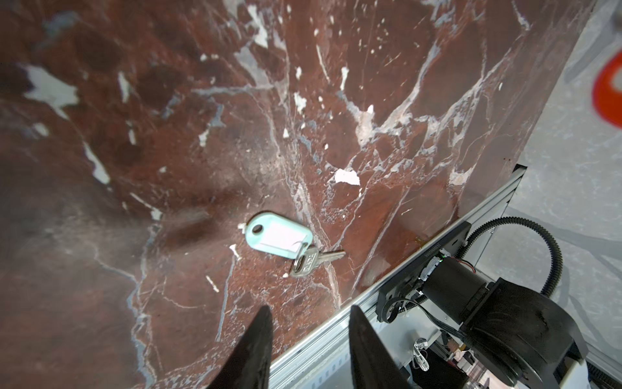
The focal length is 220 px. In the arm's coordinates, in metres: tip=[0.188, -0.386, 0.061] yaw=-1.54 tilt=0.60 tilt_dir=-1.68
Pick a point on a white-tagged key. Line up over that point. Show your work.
White-tagged key: pixel (312, 257)
Going straight down, the gripper lands at: (260, 248)
Gap right in the picture ≈ 0.036 m
Gap up in the picture ≈ -0.029 m
Picture right, in the arm's axes = (cos(yaw), sin(yaw)) = (cos(-1.54), sin(-1.54)) = (0.031, -1.000)
Picture up, in the arm's axes = (-sin(yaw), cos(yaw)) = (1.000, 0.031)
Move = gap right × picture right + gap up × picture up = 0.036 × (0.031, -1.000) + (-0.029) × (1.000, 0.031) = (-0.028, -0.037) m
New position = tip + move = (0.188, -0.386) + (-0.028, -0.037) = (0.160, -0.423) m
Length of the move = √((-0.028)² + (-0.037)²) = 0.046 m
Lined up before moving (within 0.02 m)? 0.046 ≥ 0.02, so no
